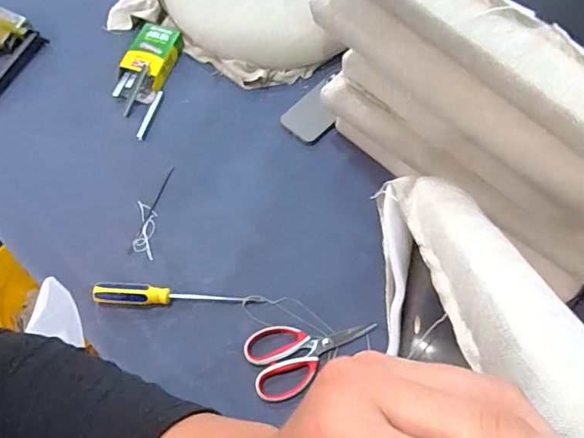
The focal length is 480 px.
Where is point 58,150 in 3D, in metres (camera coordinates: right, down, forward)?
(-0.434, -0.127, 0.895)

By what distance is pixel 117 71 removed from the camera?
908 mm

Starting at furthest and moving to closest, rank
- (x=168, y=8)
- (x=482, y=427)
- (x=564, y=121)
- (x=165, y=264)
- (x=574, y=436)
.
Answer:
(x=168, y=8) → (x=165, y=264) → (x=564, y=121) → (x=574, y=436) → (x=482, y=427)

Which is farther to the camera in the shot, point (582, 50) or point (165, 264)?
point (165, 264)

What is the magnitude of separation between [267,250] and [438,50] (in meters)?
0.406

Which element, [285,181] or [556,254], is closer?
[556,254]

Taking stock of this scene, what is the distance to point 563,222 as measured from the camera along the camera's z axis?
1.982 ft

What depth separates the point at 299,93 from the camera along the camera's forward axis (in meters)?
0.884

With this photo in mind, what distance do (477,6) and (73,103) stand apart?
73.7 cm

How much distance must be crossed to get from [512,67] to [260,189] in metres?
0.467

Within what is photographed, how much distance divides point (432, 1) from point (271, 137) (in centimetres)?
42.6

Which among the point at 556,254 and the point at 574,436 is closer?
the point at 574,436

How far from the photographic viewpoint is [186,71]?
0.920m

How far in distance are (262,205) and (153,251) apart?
0.629 feet

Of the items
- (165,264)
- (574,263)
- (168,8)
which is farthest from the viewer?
(168,8)

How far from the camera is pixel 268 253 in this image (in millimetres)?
770

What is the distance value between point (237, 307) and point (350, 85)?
37.8 cm

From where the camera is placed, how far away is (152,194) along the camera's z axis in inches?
32.41

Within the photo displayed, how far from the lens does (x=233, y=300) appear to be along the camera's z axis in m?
0.734

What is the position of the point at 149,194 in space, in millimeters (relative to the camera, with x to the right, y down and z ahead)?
(-243, -42, 821)

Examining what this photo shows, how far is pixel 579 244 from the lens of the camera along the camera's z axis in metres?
0.600

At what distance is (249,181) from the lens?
32.27 inches

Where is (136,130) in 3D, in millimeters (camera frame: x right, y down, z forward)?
(-280, -159, 869)
